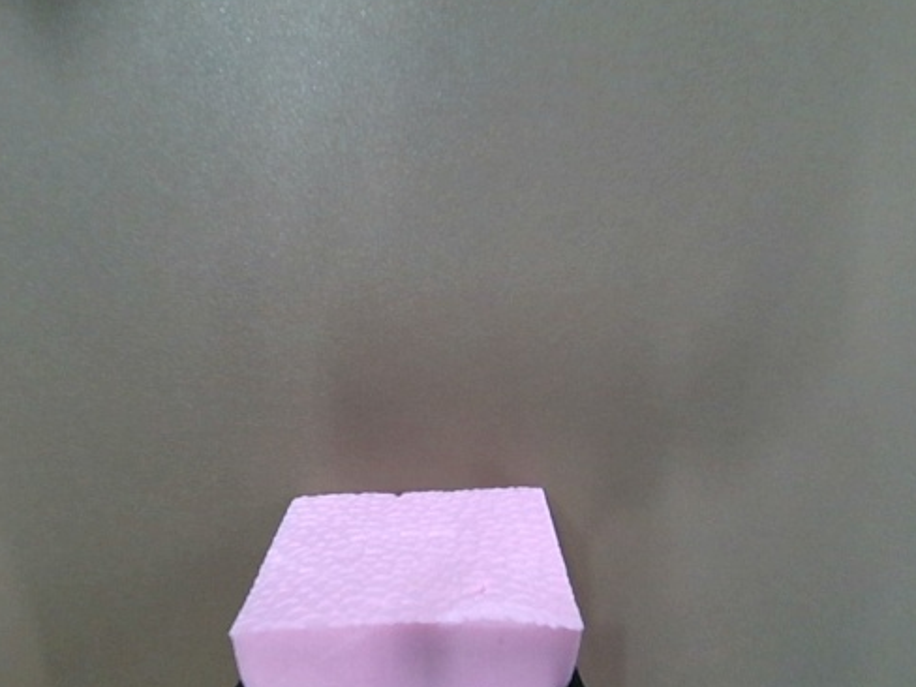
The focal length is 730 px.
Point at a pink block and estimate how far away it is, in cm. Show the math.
Location: (408, 625)
Opposite edges: (239, 667), (573, 667)
Size in the image = 573 - 239 = 334 px
Physical size: about 5.6 cm
Depth = focal length * physical size / size in the image = 730 * 5.6 / 334 = 12.2 cm
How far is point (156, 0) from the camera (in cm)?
15.2
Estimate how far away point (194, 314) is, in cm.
16.8
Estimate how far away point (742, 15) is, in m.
0.15
